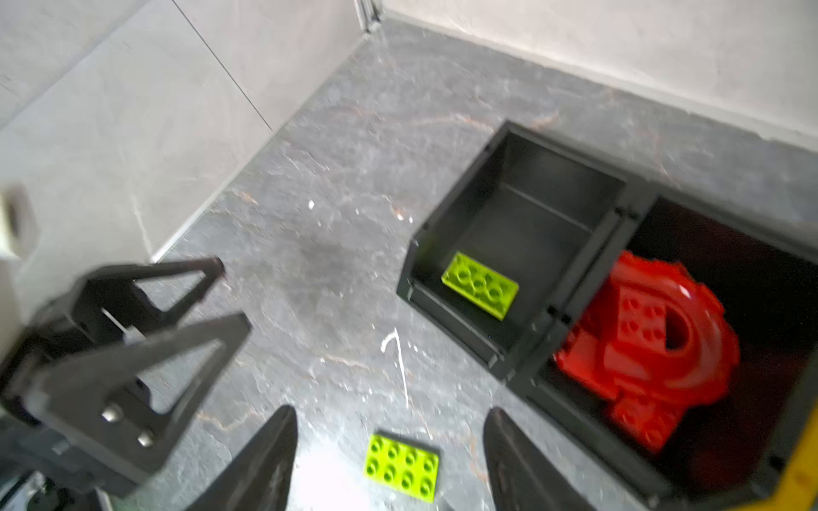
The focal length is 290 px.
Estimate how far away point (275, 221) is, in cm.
39.9
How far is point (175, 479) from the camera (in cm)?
30.6
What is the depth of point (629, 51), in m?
0.33
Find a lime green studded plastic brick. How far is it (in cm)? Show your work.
Position in the image: (401, 465)
Endpoints: (367, 456), (436, 479)
Span in the image = sqrt((436 - 367)^2 + (479 - 456)^2) = 73 px
True span ≈ 6.3 cm
Depth = focal length * true span / span in the image = 290 * 6.3 / 73 = 25.0 cm
